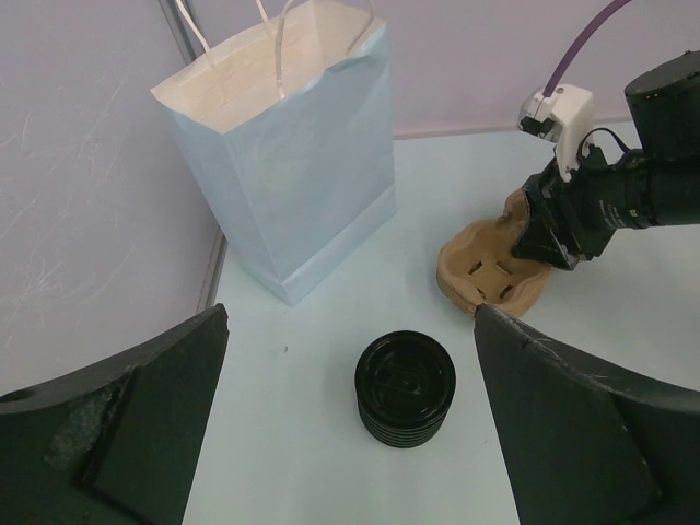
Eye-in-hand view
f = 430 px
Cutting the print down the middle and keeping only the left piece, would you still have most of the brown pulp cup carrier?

no

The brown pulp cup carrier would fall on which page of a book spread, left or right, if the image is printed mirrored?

left

